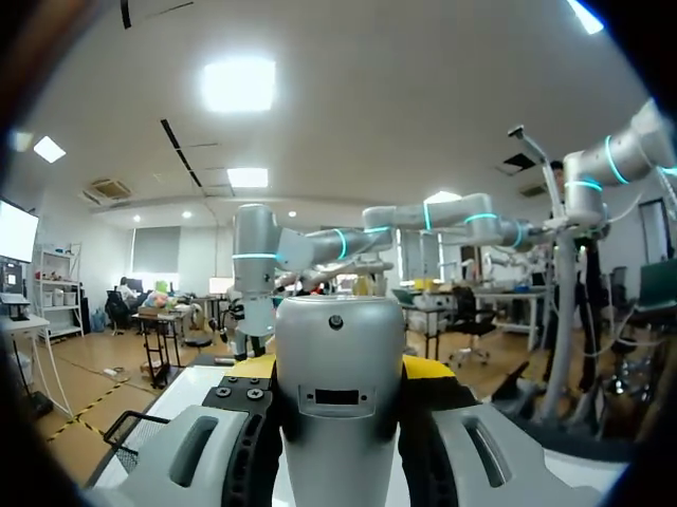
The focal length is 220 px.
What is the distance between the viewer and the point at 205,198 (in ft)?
11.19

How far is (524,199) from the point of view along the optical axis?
3.60 meters

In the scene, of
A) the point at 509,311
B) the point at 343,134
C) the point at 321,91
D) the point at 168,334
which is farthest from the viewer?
the point at 509,311

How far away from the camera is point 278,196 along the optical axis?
12.767ft

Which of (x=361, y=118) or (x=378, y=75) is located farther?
(x=361, y=118)

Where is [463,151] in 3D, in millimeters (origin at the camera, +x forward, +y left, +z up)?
(2422, -1600, 1472)

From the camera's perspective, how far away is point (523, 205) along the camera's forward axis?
365.5 centimetres

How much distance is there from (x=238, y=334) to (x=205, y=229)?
4.78 meters

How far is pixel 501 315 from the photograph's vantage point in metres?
3.29

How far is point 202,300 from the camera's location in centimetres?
388.1

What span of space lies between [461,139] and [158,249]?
19.310 ft

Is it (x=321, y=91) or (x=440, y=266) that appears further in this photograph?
(x=440, y=266)

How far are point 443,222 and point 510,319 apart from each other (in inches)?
140.39

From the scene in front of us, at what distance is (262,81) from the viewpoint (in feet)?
4.15

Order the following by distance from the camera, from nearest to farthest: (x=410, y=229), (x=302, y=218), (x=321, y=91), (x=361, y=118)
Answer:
(x=410, y=229) < (x=321, y=91) < (x=361, y=118) < (x=302, y=218)

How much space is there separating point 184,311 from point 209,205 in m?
2.43

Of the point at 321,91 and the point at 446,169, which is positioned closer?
the point at 321,91

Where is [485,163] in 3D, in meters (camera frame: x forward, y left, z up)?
(2.606, -2.088, 1.459)

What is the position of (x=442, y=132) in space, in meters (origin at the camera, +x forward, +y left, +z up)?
(2.094, -1.139, 1.492)

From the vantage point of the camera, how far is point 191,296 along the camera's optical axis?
3924 mm

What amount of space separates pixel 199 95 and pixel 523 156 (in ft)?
12.99

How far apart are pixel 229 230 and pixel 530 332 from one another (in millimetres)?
5754

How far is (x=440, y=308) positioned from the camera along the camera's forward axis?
2.11 m
